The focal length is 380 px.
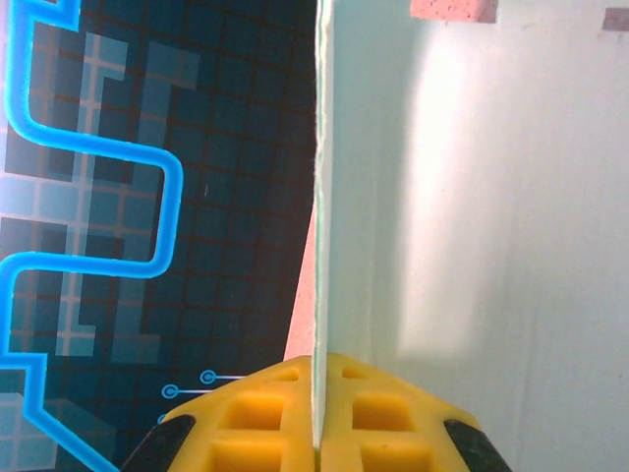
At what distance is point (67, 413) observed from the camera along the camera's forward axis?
39.7 centimetres

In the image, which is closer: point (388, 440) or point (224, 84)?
point (388, 440)

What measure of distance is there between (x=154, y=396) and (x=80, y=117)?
0.299 m

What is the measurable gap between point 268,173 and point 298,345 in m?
0.190

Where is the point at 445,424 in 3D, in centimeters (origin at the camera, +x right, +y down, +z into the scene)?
(2.1, 3.0, 6.1)

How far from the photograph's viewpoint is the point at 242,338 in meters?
0.439

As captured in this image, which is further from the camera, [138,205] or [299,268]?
[299,268]

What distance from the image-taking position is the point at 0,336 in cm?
36.3

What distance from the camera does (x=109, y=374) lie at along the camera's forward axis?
0.402 metres

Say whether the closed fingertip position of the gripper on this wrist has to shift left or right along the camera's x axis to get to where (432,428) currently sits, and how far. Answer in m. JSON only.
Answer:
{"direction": "right", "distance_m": 0.017}

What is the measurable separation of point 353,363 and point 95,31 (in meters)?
0.386

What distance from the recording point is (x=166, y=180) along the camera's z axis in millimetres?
380

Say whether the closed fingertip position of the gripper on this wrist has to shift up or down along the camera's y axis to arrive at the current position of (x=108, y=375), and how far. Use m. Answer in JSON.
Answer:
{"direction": "down", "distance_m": 0.114}

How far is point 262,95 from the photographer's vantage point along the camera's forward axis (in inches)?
15.38

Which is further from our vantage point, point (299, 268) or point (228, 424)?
point (299, 268)

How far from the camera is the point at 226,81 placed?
0.377 meters

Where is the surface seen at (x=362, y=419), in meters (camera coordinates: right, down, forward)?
(0.009, 0.034, 0.071)

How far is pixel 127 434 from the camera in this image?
421 millimetres

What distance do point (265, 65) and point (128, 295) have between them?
0.274 m

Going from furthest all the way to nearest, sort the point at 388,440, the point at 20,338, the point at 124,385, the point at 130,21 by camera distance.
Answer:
the point at 124,385 → the point at 20,338 → the point at 130,21 → the point at 388,440

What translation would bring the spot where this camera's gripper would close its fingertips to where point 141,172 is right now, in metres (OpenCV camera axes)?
(-0.170, -0.095, 0.278)

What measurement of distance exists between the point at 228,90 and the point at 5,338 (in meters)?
0.323

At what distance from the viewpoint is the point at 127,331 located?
1.306ft

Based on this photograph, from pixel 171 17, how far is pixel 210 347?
13.31 inches

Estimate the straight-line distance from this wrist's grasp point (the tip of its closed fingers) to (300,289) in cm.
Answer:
34.3

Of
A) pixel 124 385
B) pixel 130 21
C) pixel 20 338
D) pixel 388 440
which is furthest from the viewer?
pixel 124 385

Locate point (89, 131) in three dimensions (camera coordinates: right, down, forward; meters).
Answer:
(-0.208, -0.096, 0.351)
